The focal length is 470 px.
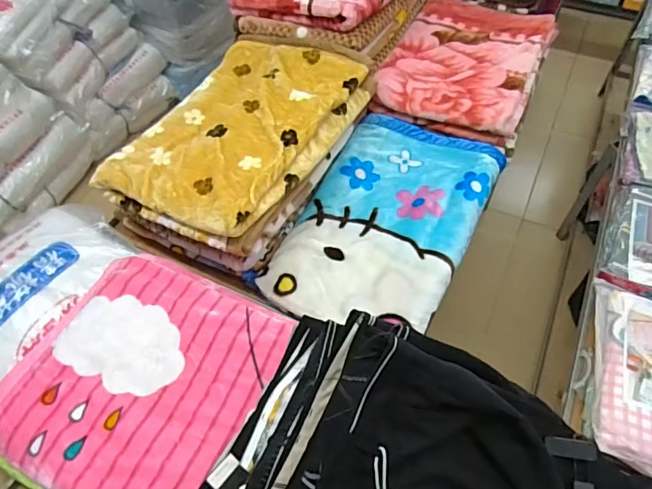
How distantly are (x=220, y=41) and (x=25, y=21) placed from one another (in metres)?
0.798

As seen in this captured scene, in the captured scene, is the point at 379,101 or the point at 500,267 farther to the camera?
the point at 500,267

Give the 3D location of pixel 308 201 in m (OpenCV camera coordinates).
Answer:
(-0.048, -0.118, 1.302)

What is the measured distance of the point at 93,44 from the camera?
76.47 inches

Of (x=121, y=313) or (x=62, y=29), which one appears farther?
(x=62, y=29)

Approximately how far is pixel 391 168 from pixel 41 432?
103.3 centimetres

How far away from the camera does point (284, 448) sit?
0.653m

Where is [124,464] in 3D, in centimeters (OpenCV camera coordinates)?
(-37.8, 41.3, 88.7)

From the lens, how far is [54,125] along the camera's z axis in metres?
1.861

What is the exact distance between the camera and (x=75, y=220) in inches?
50.95

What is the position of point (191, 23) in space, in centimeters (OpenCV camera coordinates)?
(-60.4, -99.6, 212.9)

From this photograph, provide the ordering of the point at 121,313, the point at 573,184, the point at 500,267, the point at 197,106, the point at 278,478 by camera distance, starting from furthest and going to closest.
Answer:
the point at 573,184, the point at 500,267, the point at 197,106, the point at 121,313, the point at 278,478

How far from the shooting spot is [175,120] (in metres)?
1.293

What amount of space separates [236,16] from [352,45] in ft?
1.350

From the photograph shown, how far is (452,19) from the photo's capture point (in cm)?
163.9

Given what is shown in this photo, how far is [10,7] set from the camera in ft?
5.684

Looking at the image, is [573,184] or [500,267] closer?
[500,267]

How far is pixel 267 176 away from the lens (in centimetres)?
109.9

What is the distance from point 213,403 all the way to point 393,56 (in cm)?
117.8

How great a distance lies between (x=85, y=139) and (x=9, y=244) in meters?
0.869

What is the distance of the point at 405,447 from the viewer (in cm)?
52.4

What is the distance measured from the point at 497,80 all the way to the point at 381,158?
0.436 metres

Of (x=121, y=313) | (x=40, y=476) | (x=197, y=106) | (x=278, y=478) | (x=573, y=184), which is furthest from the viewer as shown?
(x=573, y=184)
